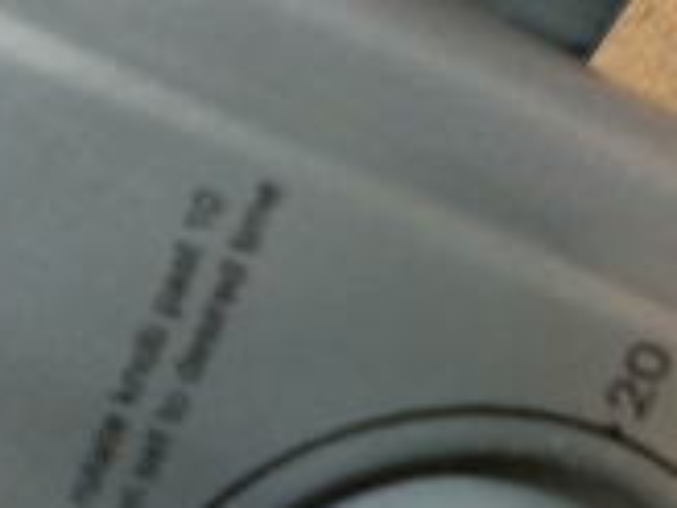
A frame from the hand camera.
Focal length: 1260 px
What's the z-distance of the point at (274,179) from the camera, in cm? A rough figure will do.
6 centimetres.
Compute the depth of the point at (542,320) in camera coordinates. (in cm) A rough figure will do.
7 centimetres.
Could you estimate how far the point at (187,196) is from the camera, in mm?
63 millimetres.
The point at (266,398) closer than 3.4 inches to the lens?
Yes.
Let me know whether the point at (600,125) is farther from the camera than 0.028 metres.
Yes.
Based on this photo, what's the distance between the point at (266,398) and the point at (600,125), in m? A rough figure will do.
0.02 metres.
